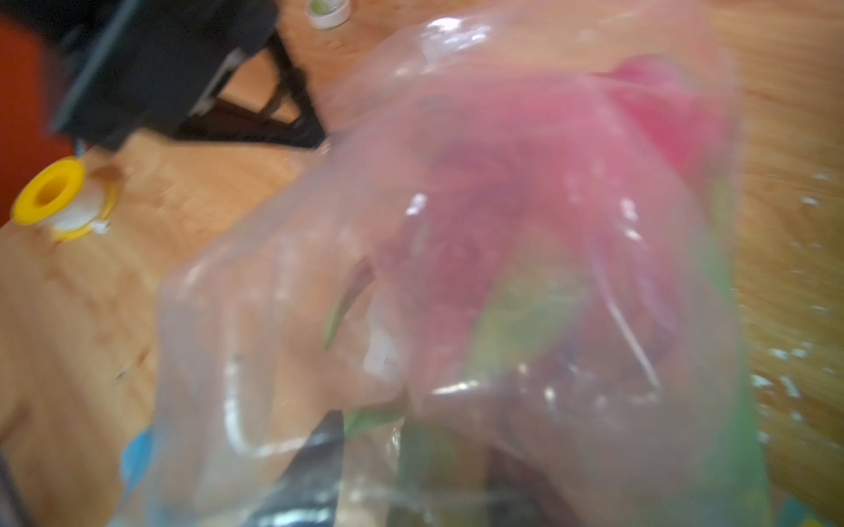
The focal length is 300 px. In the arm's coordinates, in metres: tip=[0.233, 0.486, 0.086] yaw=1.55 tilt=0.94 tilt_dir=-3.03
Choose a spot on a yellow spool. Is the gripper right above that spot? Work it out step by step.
Yellow spool: pixel (68, 202)
Going straight down, the gripper lands at: (437, 421)
Error right in the picture ~ -0.285 m
Error up in the picture ~ 0.139 m
Picture right, in the arm's axes = (cos(yaw), sin(yaw)) = (cos(1.55), sin(1.55)) = (0.021, 1.000)
Picture up, in the arm's axes = (-sin(yaw), cos(yaw)) = (-1.000, 0.021)
Move = error right * picture right + error up * picture up = -0.285 * (0.021, 1.000) + 0.139 * (-1.000, 0.021) = (-0.145, -0.282) m
Goal = tip + move = (0.233, 0.486) + (-0.145, -0.282) = (0.088, 0.204) m
Length of the move = sqrt((-0.145)**2 + (-0.282)**2) = 0.317 m
Lined up (within 0.02 m)? 0.317 >= 0.02, so no
